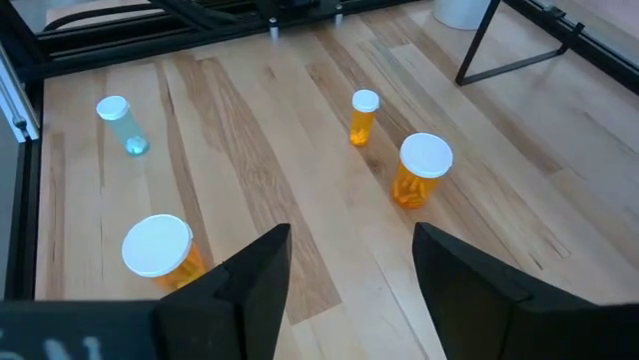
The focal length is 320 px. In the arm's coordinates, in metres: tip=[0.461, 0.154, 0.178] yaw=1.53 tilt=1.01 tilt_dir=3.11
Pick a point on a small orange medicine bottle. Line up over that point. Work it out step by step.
Small orange medicine bottle: pixel (364, 96)
Going straight down, the gripper lands at: (340, 344)
Gap right in the image ≈ 0.029 m
Gap up in the image ≈ 0.214 m
Image right, in the arm's axes = (cos(yaw), sin(yaw)) = (cos(1.53), sin(1.53)) = (0.041, 0.999)
Image up, in the arm's axes = (-sin(yaw), cos(yaw)) = (-0.999, 0.041)
Move = gap right × image right + gap up × image up = 0.029 × (0.041, 0.999) + 0.214 × (-0.999, 0.041) = (-0.213, 0.038) m
New position = tip + move = (0.461, 0.154) + (-0.213, 0.038) = (0.248, 0.192) m
Distance to move = √((-0.213)² + 0.038²) = 0.216 m
Already lined up (within 0.02 m)? 0.216 ≥ 0.02, so no
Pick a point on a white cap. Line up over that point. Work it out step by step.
White cap: pixel (424, 151)
Going straight down, the gripper lands at: (340, 344)
Gap right in the image ≈ 0.076 m
Gap up in the image ≈ 0.140 m
Image right, in the arm's axes = (cos(yaw), sin(yaw)) = (cos(1.53), sin(1.53)) = (0.041, 0.999)
Image up, in the arm's axes = (-sin(yaw), cos(yaw)) = (-0.999, 0.041)
Move = gap right × image right + gap up × image up = 0.076 × (0.041, 0.999) + 0.140 × (-0.999, 0.041) = (-0.137, 0.082) m
New position = tip + move = (0.461, 0.154) + (-0.137, 0.082) = (0.324, 0.236) m
Distance to move = √((-0.137)² + 0.082²) = 0.160 m
Already lined up (within 0.02 m)? 0.160 ≥ 0.02, so no
